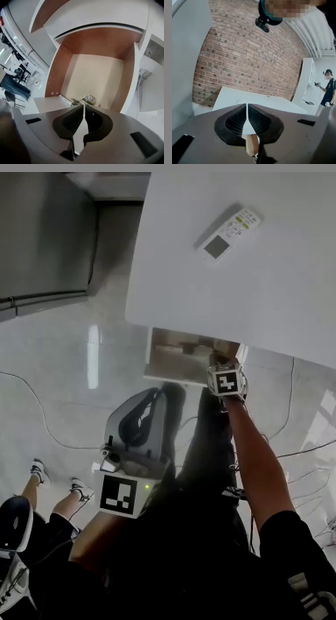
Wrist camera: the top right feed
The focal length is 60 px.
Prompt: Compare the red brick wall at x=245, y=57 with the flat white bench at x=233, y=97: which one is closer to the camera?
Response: The flat white bench.

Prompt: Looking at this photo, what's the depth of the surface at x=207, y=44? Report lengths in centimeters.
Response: 45.1 centimeters.

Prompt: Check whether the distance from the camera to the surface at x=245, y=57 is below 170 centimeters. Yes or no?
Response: Yes.

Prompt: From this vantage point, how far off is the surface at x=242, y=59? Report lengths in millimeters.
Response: 684 millimeters.

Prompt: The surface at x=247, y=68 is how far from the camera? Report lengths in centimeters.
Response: 74.5 centimeters.

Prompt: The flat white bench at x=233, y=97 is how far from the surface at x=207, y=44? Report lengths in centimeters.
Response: 69.1 centimeters.

